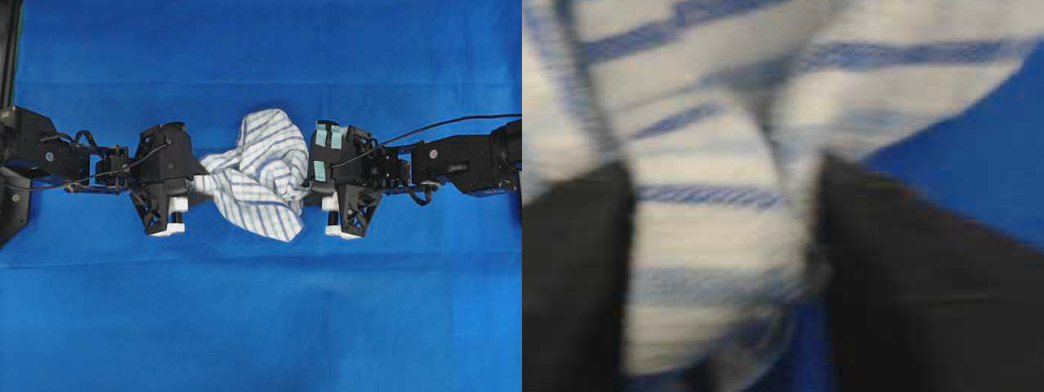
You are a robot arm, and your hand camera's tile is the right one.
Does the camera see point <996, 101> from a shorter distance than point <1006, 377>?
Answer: No
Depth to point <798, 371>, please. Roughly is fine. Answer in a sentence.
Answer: The depth is 158mm.
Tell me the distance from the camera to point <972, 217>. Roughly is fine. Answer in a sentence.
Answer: It's roughly 128mm from the lens.
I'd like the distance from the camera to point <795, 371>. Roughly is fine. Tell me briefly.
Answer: 158mm.
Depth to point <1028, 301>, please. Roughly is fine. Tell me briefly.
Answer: Estimated at 103mm.
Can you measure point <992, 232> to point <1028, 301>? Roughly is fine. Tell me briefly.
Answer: Roughly 17mm in a straight line.
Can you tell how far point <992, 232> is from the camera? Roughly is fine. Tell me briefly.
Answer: 118mm or so.
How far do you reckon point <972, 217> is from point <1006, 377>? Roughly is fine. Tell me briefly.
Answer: About 41mm apart.
